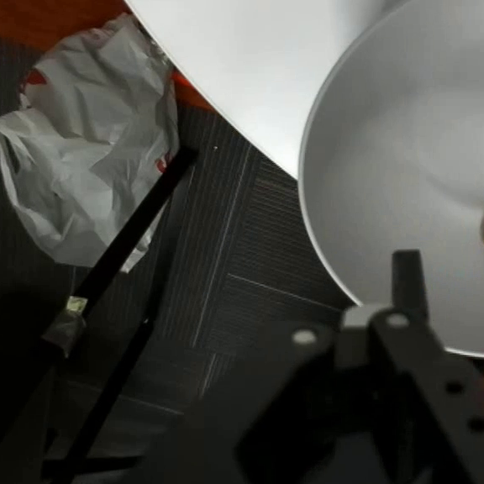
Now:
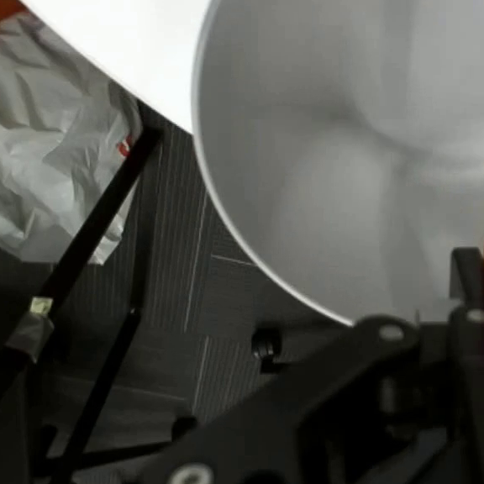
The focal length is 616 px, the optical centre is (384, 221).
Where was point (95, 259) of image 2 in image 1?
[124, 267]
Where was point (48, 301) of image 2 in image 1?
[83, 301]
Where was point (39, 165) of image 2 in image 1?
[86, 174]
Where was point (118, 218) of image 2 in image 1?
[149, 230]
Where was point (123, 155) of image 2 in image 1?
[160, 170]
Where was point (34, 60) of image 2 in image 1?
[93, 77]
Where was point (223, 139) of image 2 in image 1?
[314, 171]
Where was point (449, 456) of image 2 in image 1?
on the gripper
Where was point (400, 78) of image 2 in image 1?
[448, 133]
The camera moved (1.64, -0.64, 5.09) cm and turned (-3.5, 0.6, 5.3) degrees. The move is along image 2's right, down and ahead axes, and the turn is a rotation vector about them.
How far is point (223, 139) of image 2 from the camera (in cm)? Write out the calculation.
Same point in image 1: (314, 171)
Lens distortion: small
Corrected for the turn = (314, 171) rotated by (3.5, -0.6, -5.3) degrees = (301, 140)
Shift in x = 301 − 223 = 78 px
Pixels from centre = 301 − 384 = -83 px
Depth = (focal length × move right − pixels from centre × move ahead) / shift = (616 × 1.64 − (-83) × 5.09) / 78 = (1010.24 − (-422.47)) / 78 = 1432.71 / 78 = 18.4 cm
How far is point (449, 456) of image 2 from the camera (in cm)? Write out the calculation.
Same point in image 1: it moves with the camera, so can't triangulate
Depth ≈ 9.1 cm
